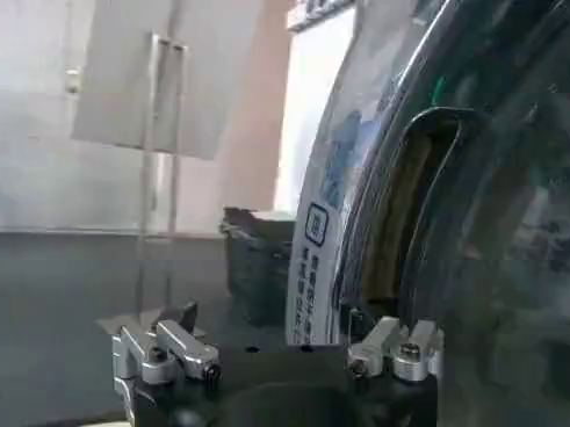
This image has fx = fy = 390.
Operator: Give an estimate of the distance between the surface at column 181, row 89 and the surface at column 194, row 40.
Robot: around 17 centimeters
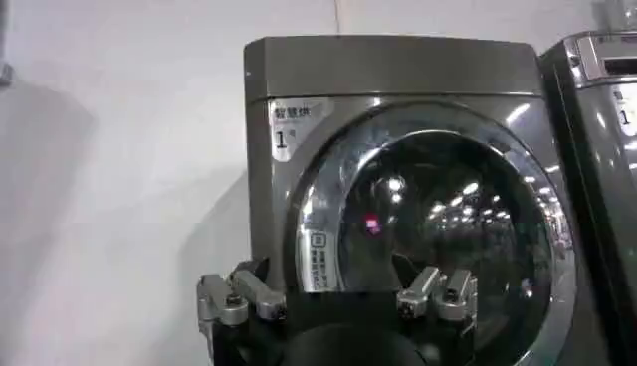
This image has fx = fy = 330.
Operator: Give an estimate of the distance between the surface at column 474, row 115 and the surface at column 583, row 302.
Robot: around 47 centimeters
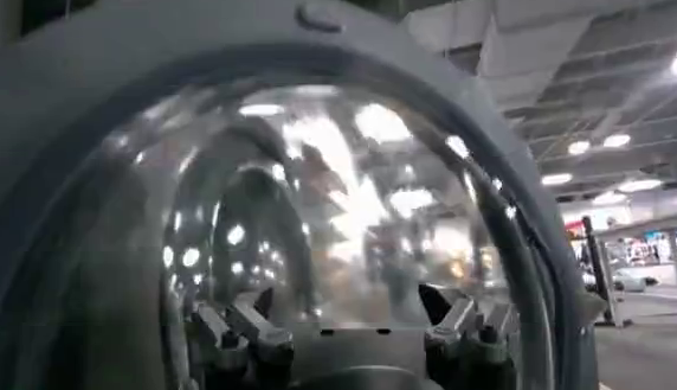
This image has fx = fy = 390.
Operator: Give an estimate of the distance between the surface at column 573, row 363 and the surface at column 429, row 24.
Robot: around 590 centimeters
